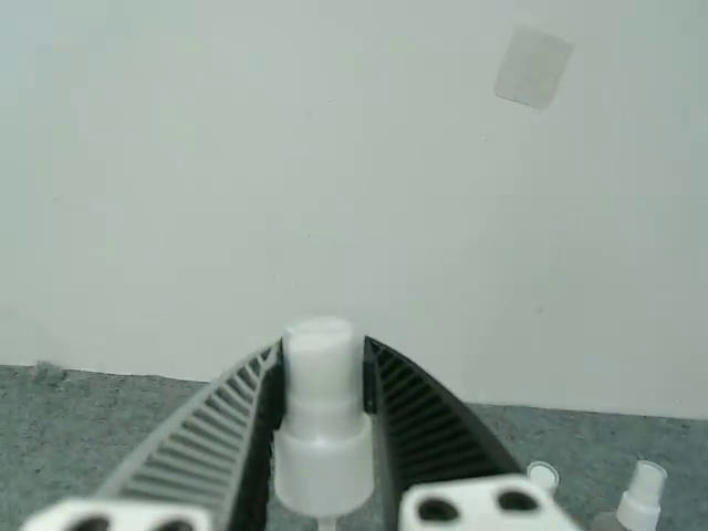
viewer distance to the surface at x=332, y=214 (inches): 18.4
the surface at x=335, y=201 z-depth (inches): 18.2
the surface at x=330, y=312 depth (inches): 20.2
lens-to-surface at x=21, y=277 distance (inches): 18.7
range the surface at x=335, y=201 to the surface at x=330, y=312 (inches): 4.7
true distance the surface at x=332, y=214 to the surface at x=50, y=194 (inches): 9.9
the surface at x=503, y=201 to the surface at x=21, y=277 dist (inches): 18.1
